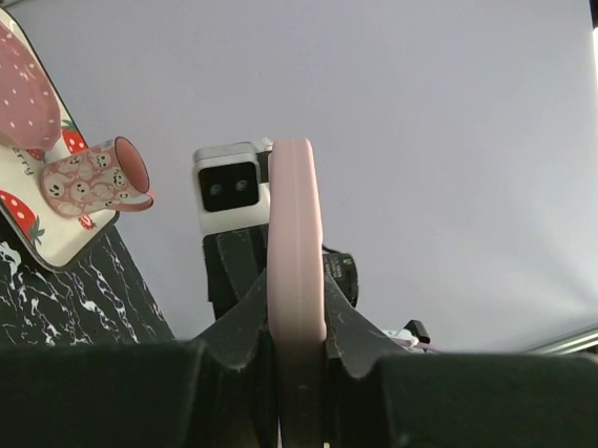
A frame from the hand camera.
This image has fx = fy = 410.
The z-distance from the camera to pixel (54,66) is 71.9 centimeters.
Between pixel (47,302) and pixel (388,214), the more distant from the lens is pixel (388,214).
Pixel (21,105) lies at roughly 56.5 centimeters from the camera.
The range from the camera to pixel (272,2) is 71.1 centimeters.
The camera is separated from pixel (327,170) by 80.1 centimeters.
From the viewpoint of this photo, pixel (309,29) is 72.5 centimeters away.
Between pixel (309,29) and pixel (272,2), the distance is 7.7 centimeters.
